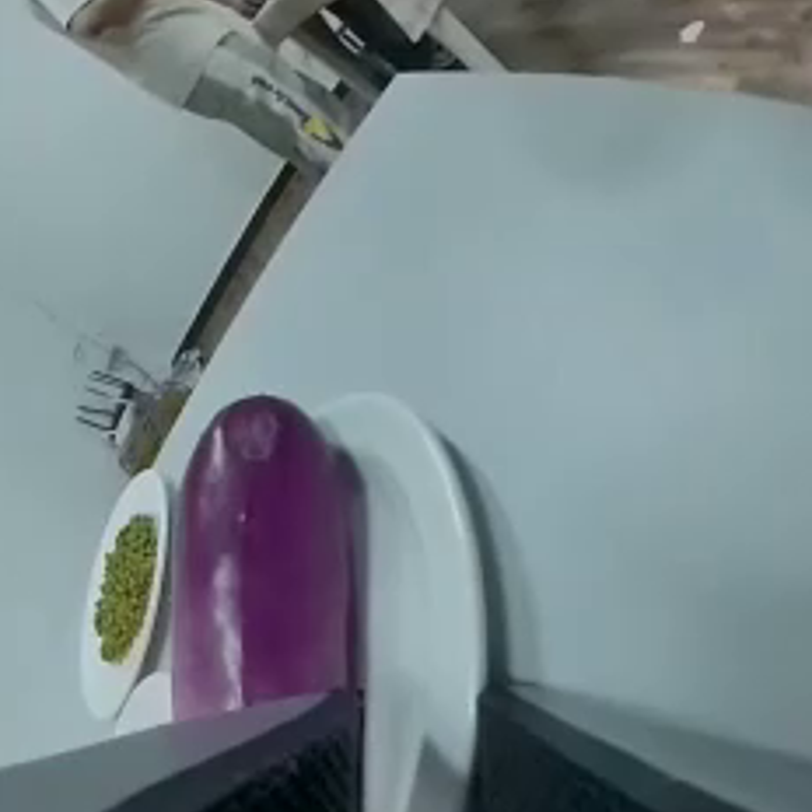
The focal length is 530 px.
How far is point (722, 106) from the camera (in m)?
0.123
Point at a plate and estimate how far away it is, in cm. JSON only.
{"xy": [106, 687], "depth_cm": 26.3}
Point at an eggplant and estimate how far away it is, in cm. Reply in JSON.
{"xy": [264, 561], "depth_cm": 12.0}
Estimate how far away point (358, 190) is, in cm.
27.4
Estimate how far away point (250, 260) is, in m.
3.081
